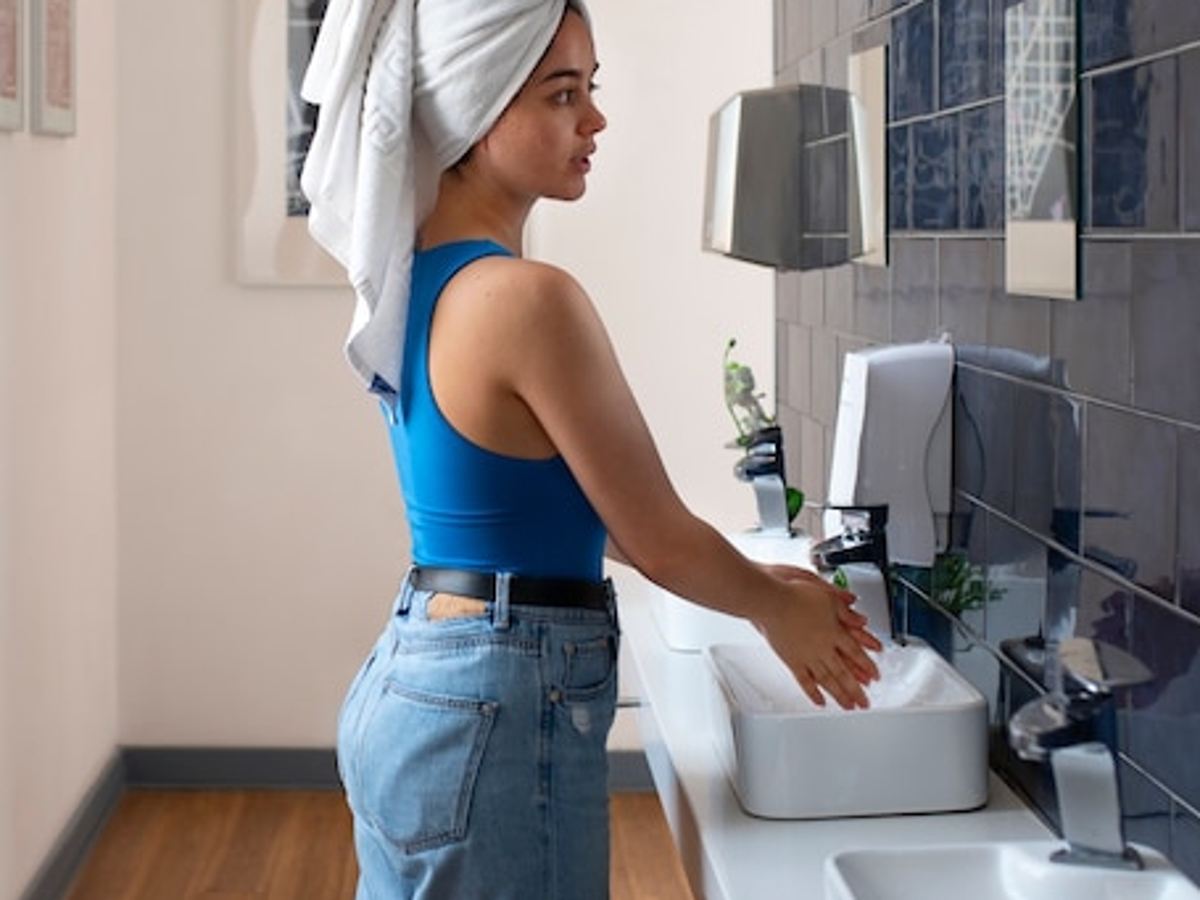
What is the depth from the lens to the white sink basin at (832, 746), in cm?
210.2
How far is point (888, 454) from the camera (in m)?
2.602
